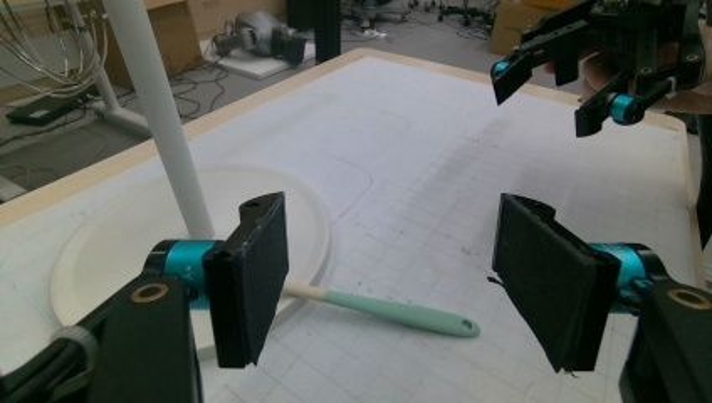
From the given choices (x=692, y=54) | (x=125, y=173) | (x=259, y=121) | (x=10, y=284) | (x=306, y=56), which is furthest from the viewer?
(x=306, y=56)

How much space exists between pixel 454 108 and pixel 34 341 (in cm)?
50.6

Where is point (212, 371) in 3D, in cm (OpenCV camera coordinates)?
(-8.8, 10.5, 22.2)

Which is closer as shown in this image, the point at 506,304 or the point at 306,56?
the point at 506,304

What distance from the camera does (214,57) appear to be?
2470 millimetres

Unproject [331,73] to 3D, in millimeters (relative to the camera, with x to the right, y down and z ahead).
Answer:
(-42, -218, 622)

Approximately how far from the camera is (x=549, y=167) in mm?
410

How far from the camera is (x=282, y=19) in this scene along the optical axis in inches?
126.75

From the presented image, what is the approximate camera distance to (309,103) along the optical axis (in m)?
0.53

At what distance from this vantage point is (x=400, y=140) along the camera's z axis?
0.45m

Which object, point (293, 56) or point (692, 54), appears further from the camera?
point (293, 56)

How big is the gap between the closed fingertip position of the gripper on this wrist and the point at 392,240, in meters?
0.20

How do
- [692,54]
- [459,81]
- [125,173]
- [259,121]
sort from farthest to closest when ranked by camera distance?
[459,81] > [259,121] > [125,173] > [692,54]

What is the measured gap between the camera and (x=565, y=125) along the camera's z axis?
49.3cm

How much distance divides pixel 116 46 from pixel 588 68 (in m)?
2.37

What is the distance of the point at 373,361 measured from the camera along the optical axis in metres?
0.23

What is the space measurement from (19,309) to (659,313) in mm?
348

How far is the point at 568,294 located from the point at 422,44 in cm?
315.7

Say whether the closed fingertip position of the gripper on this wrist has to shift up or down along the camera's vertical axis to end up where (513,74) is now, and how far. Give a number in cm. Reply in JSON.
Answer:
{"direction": "up", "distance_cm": 10.7}

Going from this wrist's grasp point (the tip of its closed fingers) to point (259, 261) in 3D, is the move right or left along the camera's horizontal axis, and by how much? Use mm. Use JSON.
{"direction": "left", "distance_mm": 31}

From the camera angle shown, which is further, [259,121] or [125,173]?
[259,121]

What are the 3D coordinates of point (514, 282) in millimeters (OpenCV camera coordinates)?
(39, 20, 91)

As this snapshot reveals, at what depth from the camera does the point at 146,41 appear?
0.20 metres

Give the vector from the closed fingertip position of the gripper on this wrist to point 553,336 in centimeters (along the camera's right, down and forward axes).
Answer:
(3.1, 2.1, -3.9)

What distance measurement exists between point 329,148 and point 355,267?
0.18m

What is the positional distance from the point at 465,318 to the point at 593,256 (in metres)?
0.20

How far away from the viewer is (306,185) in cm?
35.4
